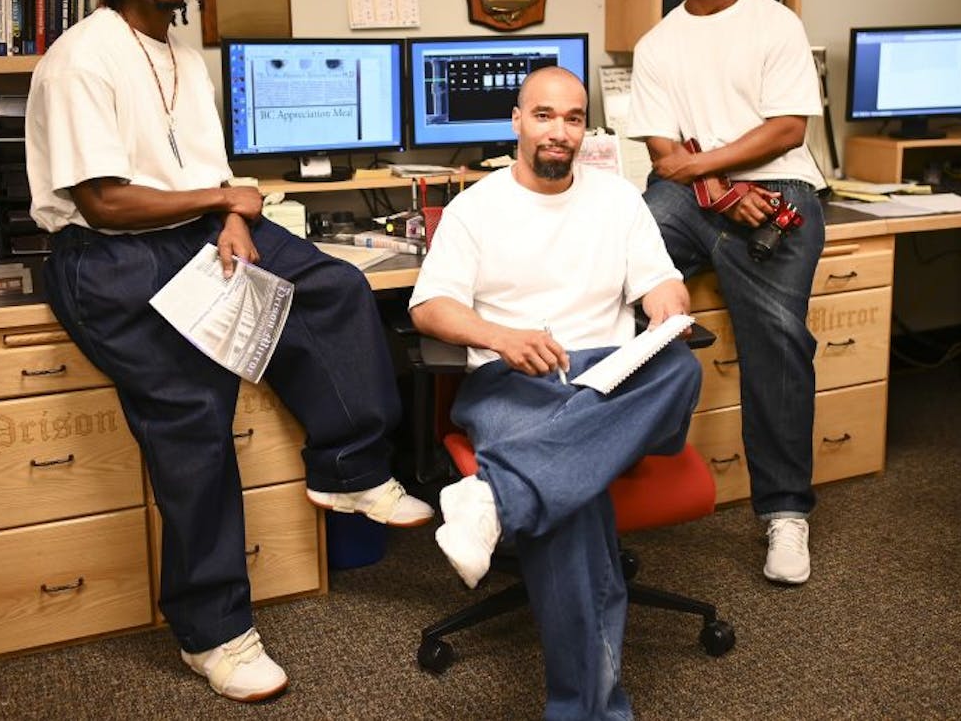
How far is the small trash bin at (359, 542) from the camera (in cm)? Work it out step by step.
Endpoints: (326, 542), (386, 542)
Actual size ≈ 14.5 cm
Size in pixels = 386 - 326 = 60 px
Focal length ≈ 1140 px
Depth = focal length · actual size / size in pixels = 1140 · 14.5 / 60 = 275.5 cm
